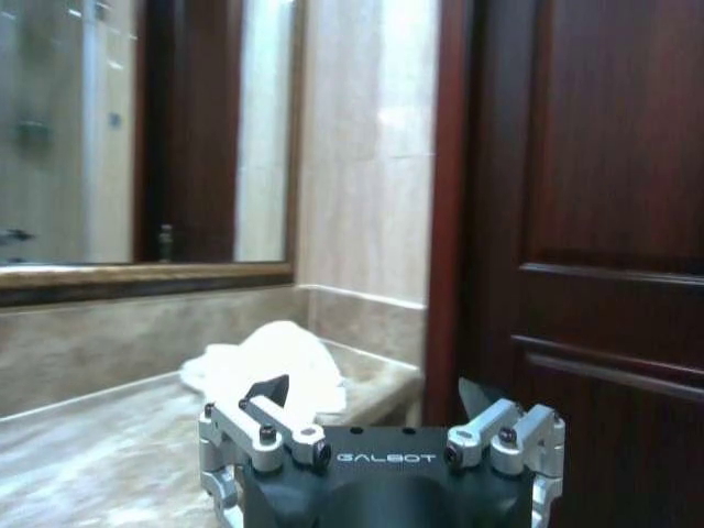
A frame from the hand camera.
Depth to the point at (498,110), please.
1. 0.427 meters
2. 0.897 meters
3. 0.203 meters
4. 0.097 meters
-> 2. 0.897 meters
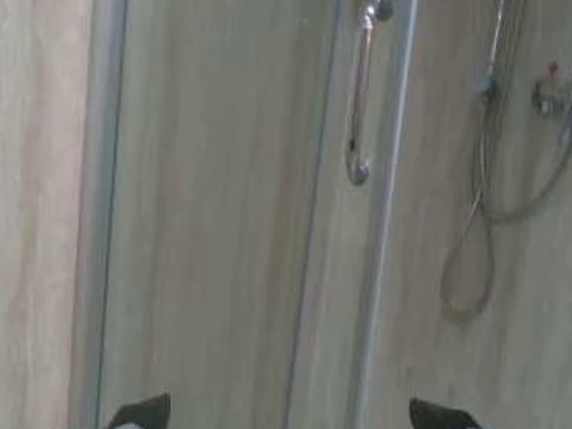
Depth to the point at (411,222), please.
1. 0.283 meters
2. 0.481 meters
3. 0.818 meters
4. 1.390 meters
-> 4. 1.390 meters
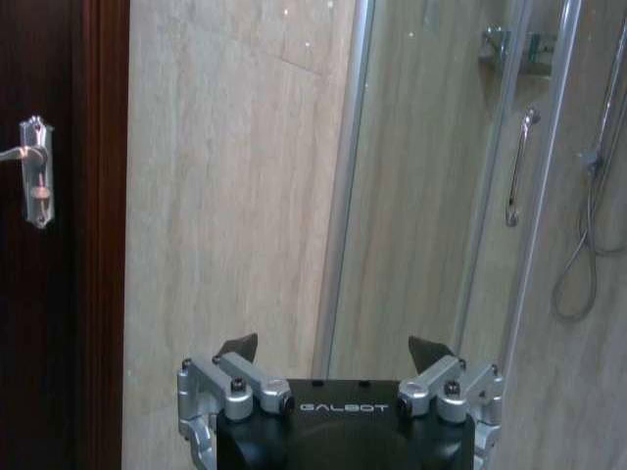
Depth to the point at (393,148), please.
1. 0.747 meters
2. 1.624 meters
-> 1. 0.747 meters
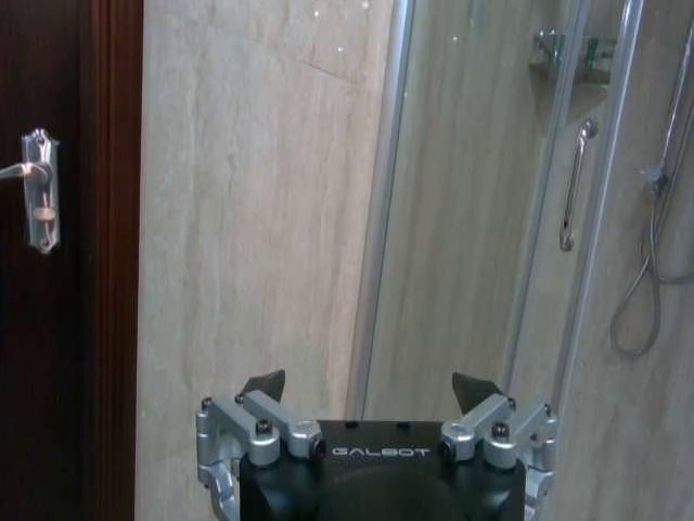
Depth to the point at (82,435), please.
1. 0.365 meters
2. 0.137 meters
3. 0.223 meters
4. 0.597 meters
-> 4. 0.597 meters
